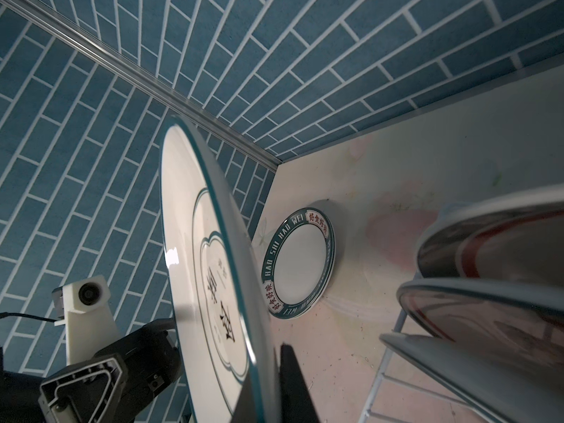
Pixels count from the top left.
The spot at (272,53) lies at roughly 41.6 centimetres from the camera.
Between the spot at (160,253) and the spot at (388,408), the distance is 56.9 centimetres.
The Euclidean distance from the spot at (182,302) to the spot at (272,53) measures 39.6 centimetres.
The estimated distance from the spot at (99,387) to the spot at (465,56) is 50.5 centimetres.
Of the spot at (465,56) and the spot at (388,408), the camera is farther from the spot at (465,56).
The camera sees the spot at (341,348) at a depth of 33.2 centimetres.
